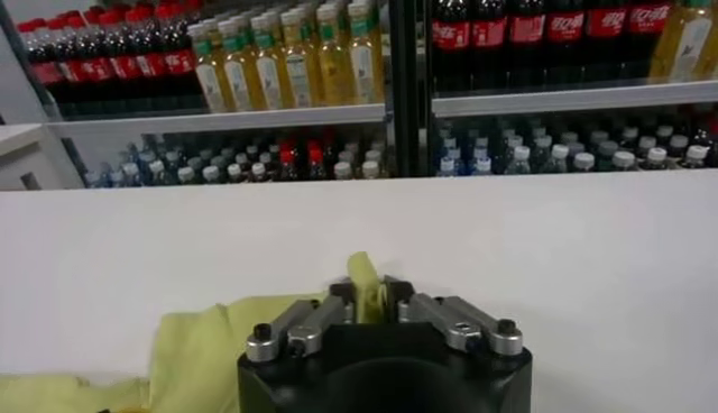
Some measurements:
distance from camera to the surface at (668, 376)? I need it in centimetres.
16.6cm
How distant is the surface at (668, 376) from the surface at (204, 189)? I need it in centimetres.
37.1cm
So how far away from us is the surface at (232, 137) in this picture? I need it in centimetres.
113.5cm
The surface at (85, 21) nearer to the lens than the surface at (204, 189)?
no
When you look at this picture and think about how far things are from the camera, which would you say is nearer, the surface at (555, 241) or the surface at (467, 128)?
the surface at (555, 241)
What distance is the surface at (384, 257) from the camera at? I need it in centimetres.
25.5cm
